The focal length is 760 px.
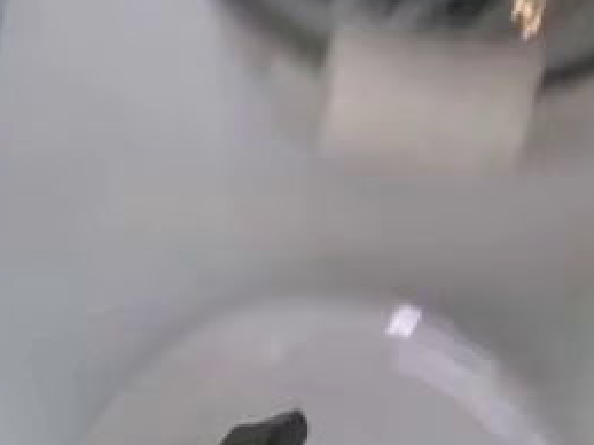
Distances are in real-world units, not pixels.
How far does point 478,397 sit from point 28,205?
303mm

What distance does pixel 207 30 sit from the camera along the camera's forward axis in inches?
20.31

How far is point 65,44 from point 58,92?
3.2cm

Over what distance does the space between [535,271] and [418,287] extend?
0.269ft

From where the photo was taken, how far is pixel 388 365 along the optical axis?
1.547ft

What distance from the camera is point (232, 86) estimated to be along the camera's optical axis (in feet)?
1.673

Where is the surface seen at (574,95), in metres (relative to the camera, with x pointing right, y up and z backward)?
(0.196, 0.090, -0.513)

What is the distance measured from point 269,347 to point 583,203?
0.236 m

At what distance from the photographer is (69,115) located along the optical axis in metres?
0.506

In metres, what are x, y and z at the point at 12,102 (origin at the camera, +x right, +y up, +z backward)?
(-0.174, 0.075, -0.508)

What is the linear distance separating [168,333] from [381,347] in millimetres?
132

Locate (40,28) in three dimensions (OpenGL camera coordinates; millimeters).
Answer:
(-160, 123, -517)

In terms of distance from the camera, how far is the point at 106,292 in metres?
0.488

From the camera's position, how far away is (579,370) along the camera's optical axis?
1.588 feet

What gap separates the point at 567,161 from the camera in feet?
1.670

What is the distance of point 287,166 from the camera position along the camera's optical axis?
50.4 centimetres

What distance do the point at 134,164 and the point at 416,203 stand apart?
183mm

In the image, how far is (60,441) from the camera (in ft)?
1.553
